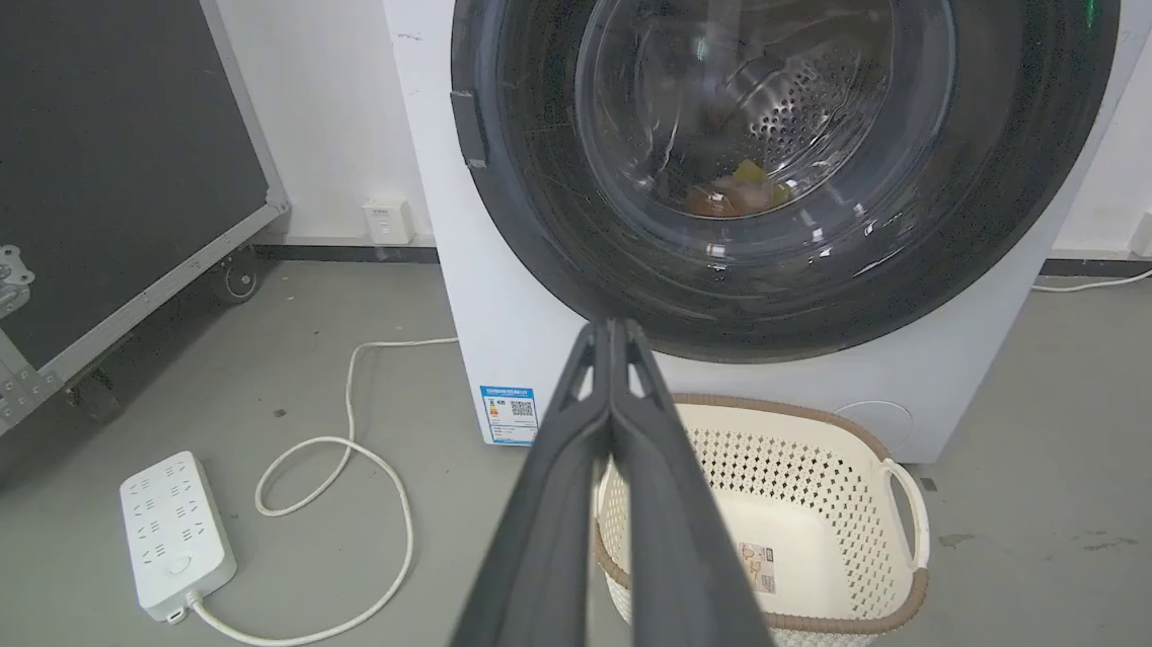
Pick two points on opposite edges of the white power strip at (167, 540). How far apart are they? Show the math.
Physical size: about 10.8 cm
Endpoints: (129, 554), (220, 522)
Apparent size = sqrt((220 - 129)^2 + (554 - 522)^2) = 96 px
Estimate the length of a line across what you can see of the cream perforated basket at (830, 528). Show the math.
Physical size: about 25.0 cm
Endpoints: (778, 403), (875, 637)
Apparent size = sqrt((875 - 778)^2 + (637 - 403)^2) = 253 px
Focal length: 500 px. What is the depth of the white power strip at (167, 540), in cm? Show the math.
Depth = focal length * physical size / apparent size = 500 * 10.8 / 96 = 56.2 cm
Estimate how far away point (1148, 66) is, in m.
0.829
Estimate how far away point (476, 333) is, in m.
0.578
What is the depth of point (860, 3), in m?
0.383
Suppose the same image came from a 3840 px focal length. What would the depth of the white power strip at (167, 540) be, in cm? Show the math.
Depth = focal length * physical size / apparent size = 3840 * 10.8 / 96 = 432.0 cm
